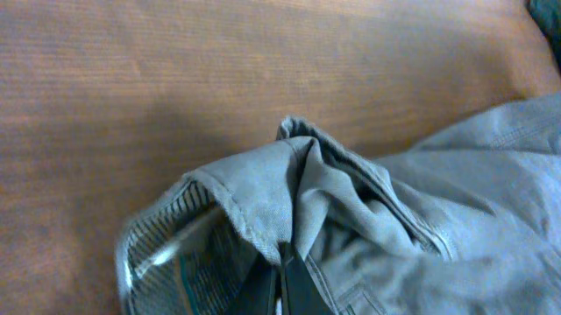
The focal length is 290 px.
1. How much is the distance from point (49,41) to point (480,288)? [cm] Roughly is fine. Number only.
27
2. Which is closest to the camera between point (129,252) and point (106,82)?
point (129,252)
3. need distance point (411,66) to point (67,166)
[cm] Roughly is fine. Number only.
25
